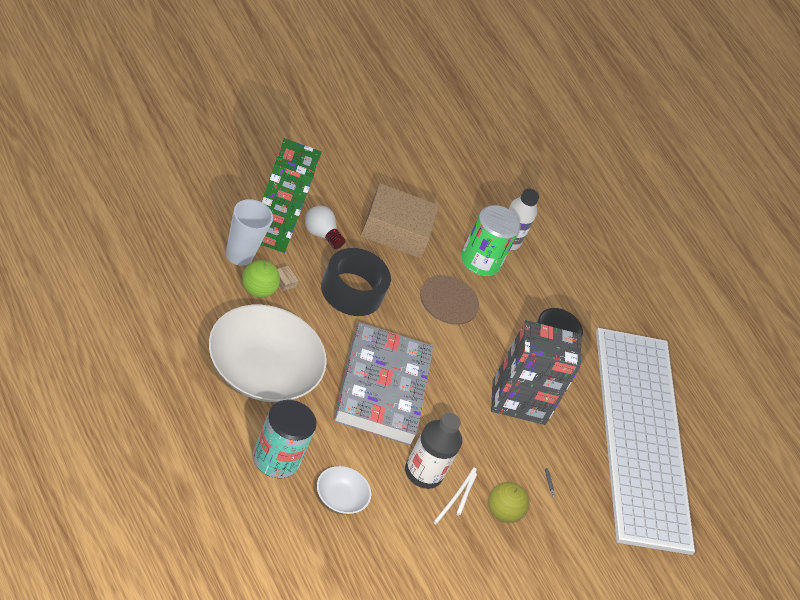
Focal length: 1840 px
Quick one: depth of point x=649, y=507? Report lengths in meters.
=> 3.0
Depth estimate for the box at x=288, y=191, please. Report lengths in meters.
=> 3.0
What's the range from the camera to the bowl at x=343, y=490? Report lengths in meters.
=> 2.8
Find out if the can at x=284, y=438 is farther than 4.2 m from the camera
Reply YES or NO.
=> NO
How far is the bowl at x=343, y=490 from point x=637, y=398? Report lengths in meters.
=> 0.6
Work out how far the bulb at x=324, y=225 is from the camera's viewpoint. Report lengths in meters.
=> 3.1
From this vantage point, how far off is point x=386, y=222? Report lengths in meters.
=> 3.1
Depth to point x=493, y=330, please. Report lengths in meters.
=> 3.1
